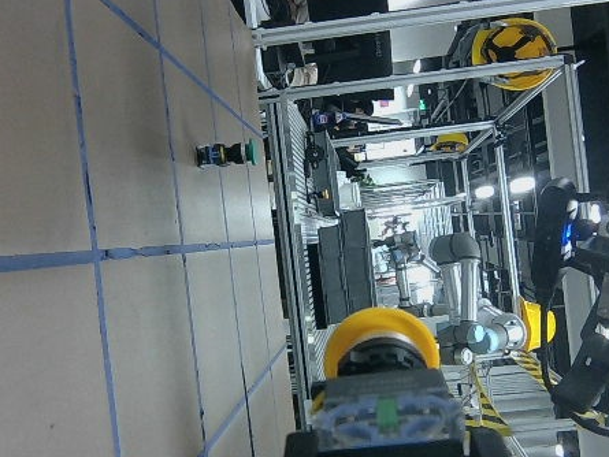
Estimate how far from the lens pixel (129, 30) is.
Roughly 67.1 cm.
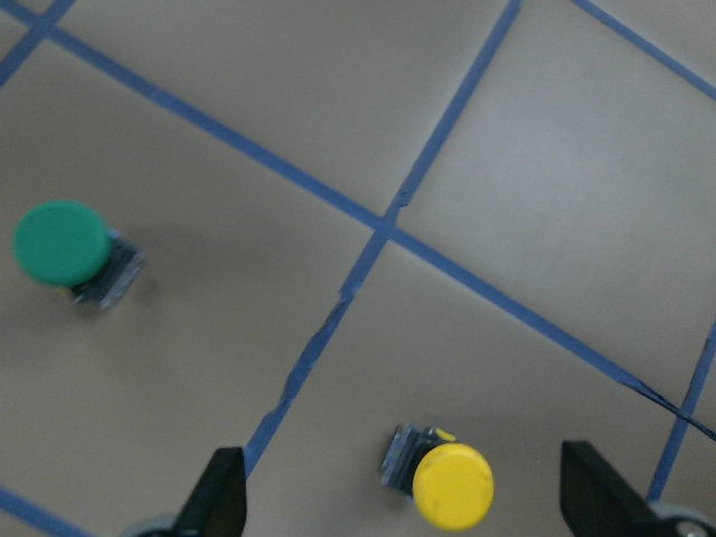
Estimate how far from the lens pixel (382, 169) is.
Roughly 33.4 cm.
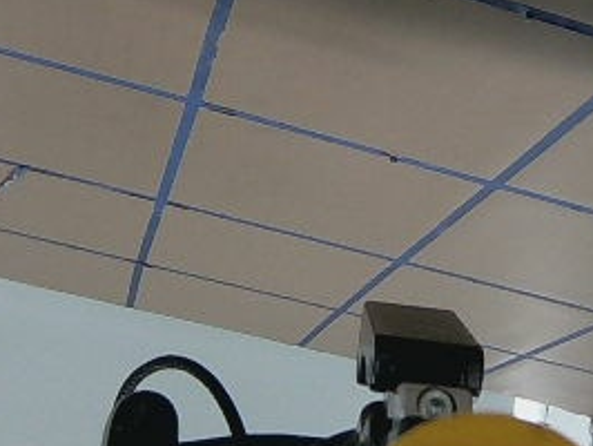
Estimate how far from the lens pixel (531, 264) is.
Roughly 95.4 cm.
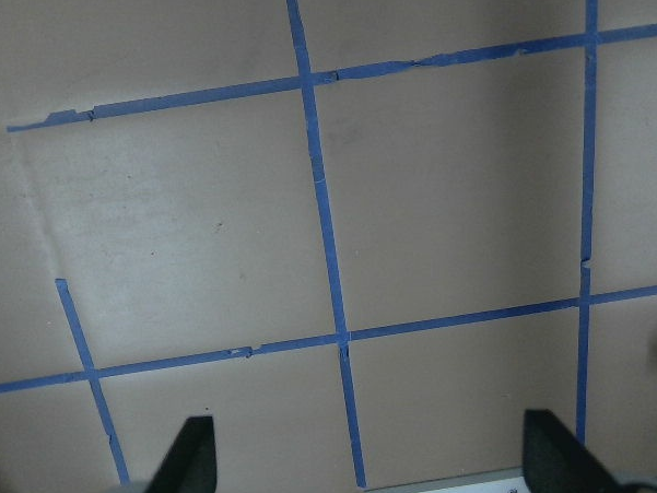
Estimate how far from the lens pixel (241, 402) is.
Roughly 51.3 cm.
